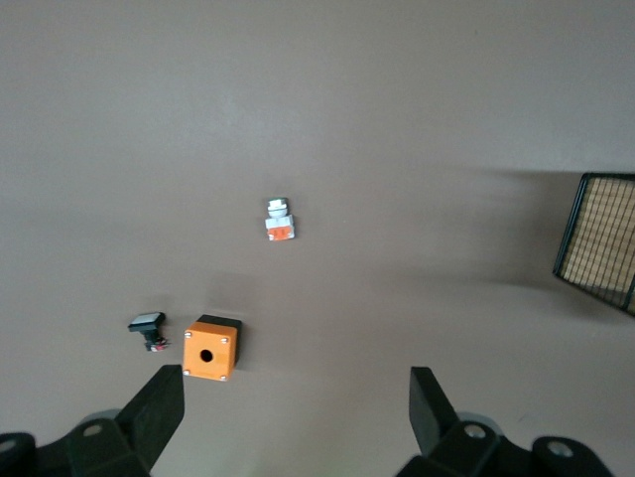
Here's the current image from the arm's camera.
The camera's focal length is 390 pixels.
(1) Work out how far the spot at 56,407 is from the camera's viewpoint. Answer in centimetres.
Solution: 70.9 cm.
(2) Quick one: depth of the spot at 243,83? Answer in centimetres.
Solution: 56.7 cm.
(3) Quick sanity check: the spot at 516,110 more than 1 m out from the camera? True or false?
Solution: False.
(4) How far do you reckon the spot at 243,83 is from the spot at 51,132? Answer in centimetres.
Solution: 32.3 cm.
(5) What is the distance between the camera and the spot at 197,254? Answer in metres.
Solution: 0.626 m.
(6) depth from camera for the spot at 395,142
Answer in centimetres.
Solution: 56.5 cm.
